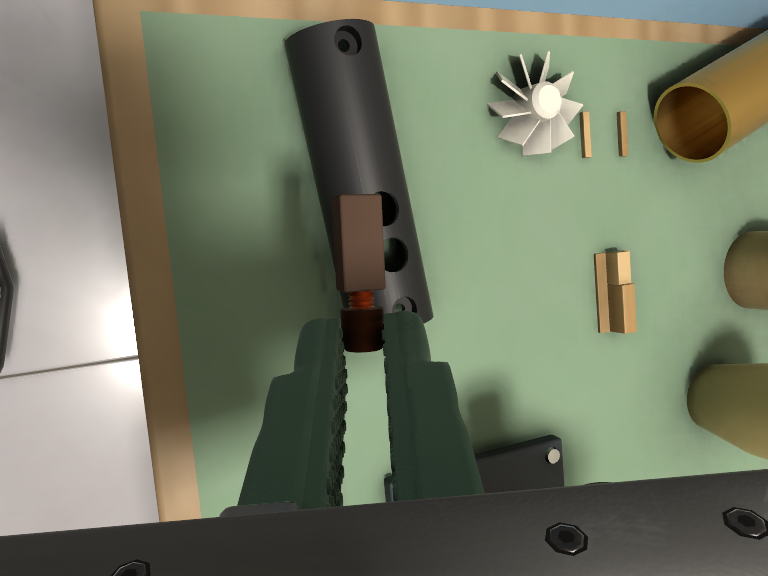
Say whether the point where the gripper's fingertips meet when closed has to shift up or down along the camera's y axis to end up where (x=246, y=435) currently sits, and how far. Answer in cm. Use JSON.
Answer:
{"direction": "down", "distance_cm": 4.1}

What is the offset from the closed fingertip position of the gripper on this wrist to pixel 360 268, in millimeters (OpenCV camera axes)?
(-1, -22, -7)

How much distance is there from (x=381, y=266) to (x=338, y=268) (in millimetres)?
12

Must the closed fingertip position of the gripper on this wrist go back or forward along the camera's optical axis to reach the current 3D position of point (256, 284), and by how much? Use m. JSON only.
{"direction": "forward", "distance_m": 0.064}

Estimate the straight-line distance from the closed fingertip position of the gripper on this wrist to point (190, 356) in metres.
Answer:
0.088

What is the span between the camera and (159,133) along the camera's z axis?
211mm

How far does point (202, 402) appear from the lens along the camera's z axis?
0.725 feet

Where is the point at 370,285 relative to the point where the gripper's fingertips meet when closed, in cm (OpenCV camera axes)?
(0.2, -1.7, -0.6)

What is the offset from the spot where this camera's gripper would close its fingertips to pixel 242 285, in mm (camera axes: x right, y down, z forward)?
(-49, -17, 62)

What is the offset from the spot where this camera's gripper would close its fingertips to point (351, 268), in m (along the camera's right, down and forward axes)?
(-0.003, -0.022, -0.008)

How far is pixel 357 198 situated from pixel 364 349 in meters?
0.040

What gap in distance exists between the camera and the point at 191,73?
214 mm

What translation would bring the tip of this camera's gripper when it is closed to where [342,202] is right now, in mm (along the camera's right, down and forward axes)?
(-5, -39, -10)

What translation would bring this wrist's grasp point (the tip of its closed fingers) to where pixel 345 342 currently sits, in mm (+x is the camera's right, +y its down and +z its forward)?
(-5, -2, -5)

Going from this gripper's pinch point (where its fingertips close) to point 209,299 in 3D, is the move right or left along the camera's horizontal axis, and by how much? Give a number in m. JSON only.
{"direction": "left", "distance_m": 0.061}

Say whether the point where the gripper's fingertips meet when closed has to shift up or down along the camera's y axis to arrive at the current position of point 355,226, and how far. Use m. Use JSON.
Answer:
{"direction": "up", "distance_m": 0.033}

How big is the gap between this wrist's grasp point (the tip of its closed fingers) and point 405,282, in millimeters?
66

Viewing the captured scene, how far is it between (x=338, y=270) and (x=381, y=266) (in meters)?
0.012

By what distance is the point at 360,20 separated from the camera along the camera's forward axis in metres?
0.215

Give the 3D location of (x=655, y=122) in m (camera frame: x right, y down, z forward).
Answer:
(0.140, -0.085, 0.299)
